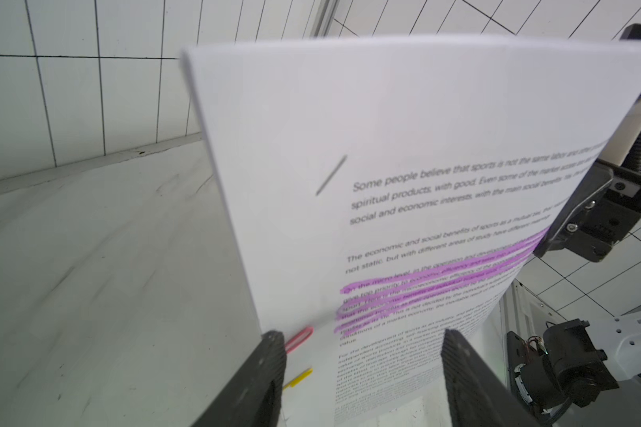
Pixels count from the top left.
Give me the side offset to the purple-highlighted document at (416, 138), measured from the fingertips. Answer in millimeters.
Right: 17 mm.

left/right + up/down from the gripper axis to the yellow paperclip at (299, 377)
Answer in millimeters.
Left: 28 mm; down: 44 mm.

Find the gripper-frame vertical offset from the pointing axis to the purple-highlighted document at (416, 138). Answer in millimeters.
Up: 67 mm.

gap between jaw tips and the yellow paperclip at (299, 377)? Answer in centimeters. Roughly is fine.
Approx. 5 cm.

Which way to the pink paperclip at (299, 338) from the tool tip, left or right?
Left.

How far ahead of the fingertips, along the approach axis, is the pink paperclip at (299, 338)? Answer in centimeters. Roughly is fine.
Approx. 1 cm.

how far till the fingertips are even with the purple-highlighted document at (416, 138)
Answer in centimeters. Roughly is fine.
Approx. 1 cm.

